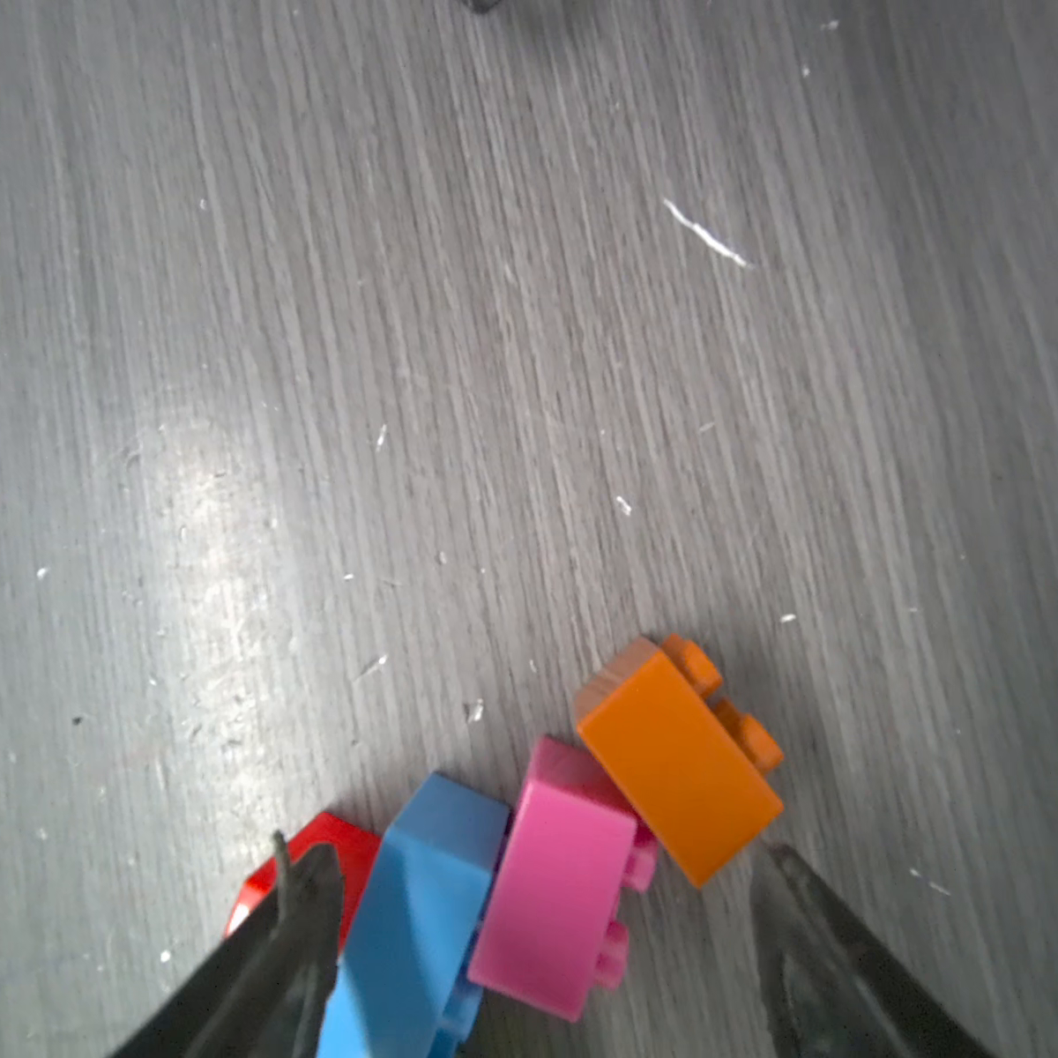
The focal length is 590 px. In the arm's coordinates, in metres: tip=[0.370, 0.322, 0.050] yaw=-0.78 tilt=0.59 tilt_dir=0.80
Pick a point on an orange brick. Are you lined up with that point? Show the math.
Orange brick: pixel (678, 771)
Going straight down, the gripper lands at: (575, 863)
Gap right in the picture ≈ 0.016 m
Gap up in the picture ≈ 0.015 m
Picture right, in the arm's axes = (cos(yaw), sin(yaw)) = (cos(-0.78), sin(-0.78)) = (0.711, -0.703)
Picture up, in the arm's axes = (-sin(yaw), cos(yaw)) = (0.703, 0.711)
Move = gap right × picture right + gap up × picture up = 0.016 × (0.711, -0.703) + 0.015 × (0.703, 0.711) = (0.022, -0.001) m
New position = tip + move = (0.370, 0.322) + (0.022, -0.001) = (0.392, 0.321) m
Length of the move = √(0.022² + (-0.001)²) = 0.022 m
Lined up (within 0.02 m)? 0.022 ≥ 0.02, so no
